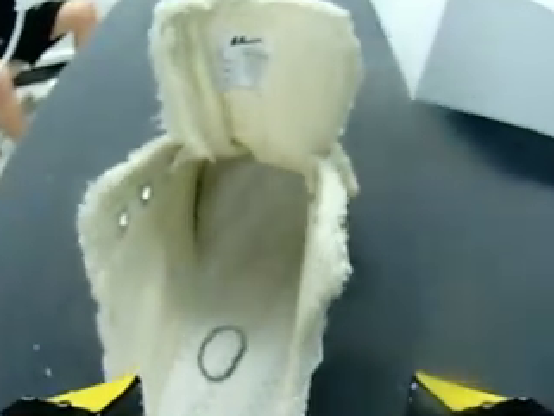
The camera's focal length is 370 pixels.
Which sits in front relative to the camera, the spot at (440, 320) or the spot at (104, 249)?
The spot at (104, 249).
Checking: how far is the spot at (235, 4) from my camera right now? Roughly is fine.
14 centimeters.
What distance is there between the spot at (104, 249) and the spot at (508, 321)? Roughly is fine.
24 centimeters.
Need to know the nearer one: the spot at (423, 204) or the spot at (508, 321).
The spot at (508, 321).
